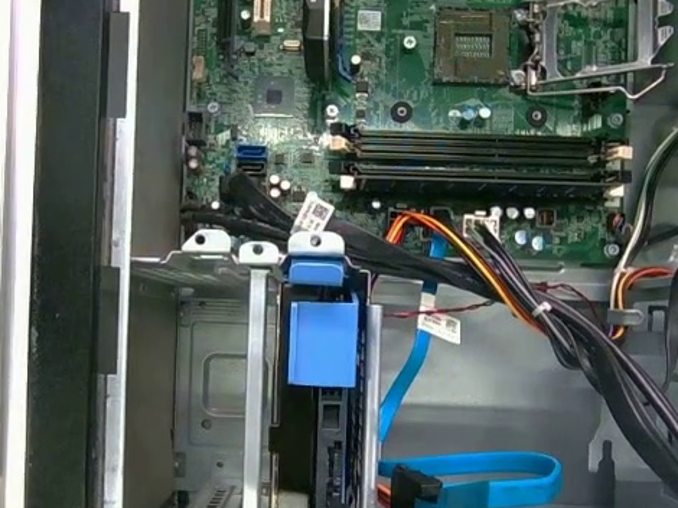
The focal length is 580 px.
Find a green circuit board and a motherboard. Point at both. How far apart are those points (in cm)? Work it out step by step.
Green circuit board: at (254, 95), depth ≈ 32.0 cm
Motherboard: at (372, 90), depth ≈ 31.9 cm
Offset across the image ≈ 6.6 cm
Depth offset = 32.0 - 31.9 = 0.1 cm
Total distance = sqrt(offset across the image^2 + depth offset^2) = sqrt(6.6^2 + 0.1^2) = 6.6 cm
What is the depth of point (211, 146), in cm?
31.9
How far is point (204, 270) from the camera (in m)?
0.22
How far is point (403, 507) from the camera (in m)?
0.18
